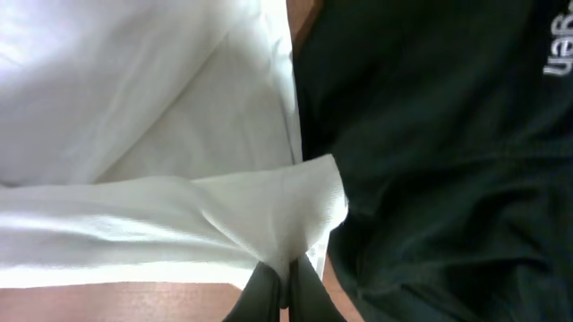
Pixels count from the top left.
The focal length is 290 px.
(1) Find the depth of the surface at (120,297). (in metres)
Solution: 0.250 metres
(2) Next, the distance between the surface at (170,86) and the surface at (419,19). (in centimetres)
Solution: 14.9 centimetres
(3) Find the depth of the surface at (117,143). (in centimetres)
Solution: 21.1 centimetres
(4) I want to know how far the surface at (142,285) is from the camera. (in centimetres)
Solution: 24.0 centimetres
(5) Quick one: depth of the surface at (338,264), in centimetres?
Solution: 18.9 centimetres
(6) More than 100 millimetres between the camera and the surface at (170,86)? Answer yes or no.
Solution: Yes
